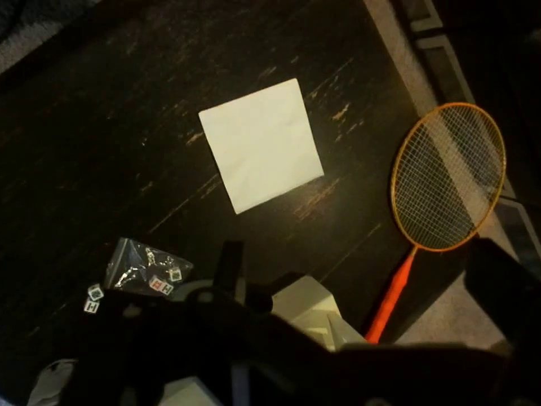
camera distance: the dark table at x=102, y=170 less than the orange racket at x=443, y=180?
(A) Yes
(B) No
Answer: (A)
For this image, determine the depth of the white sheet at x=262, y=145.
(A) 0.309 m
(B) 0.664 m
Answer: (B)
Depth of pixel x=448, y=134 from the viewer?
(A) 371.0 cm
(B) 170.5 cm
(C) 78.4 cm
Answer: (C)
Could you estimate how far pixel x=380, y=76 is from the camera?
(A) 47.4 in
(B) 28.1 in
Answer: (B)
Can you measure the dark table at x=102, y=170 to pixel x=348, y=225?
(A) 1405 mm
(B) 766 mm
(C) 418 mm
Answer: (C)
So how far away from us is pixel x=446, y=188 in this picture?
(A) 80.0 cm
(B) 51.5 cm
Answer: (A)
